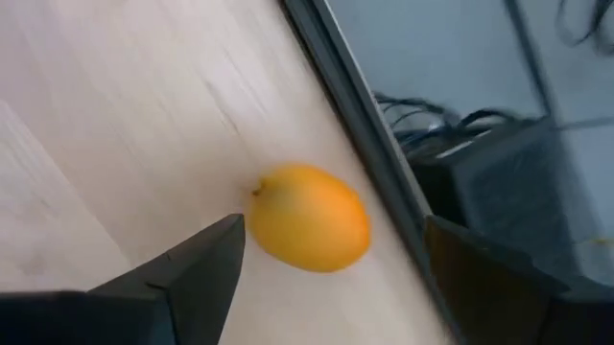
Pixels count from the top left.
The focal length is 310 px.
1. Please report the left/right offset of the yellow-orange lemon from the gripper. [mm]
Left by 11 millimetres.
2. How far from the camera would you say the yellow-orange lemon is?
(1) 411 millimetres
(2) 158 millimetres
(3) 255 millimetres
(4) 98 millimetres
(2)
